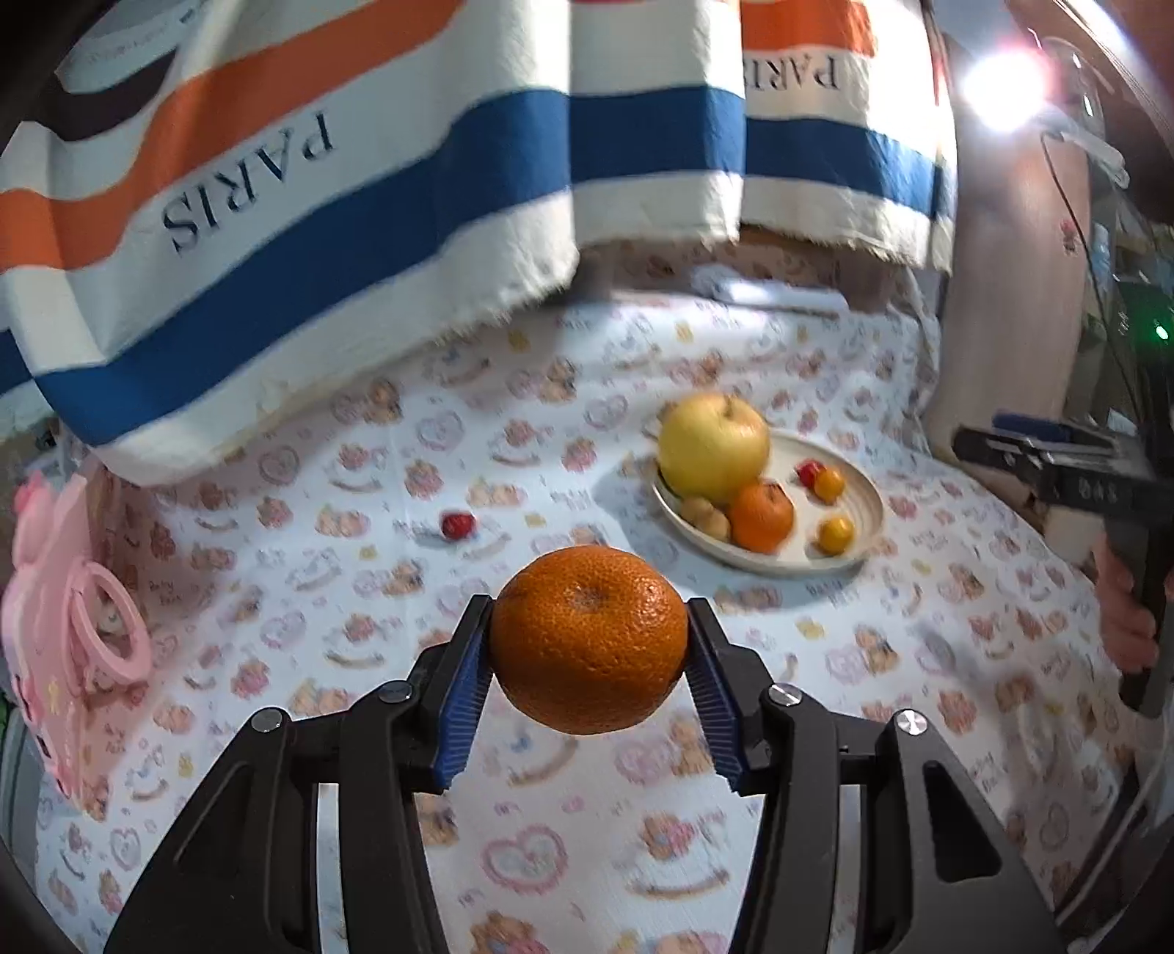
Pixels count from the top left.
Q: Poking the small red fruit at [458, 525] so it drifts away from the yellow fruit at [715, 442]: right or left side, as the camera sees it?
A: right
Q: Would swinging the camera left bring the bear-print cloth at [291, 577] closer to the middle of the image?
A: yes
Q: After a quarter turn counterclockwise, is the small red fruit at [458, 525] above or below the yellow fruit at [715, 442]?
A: below
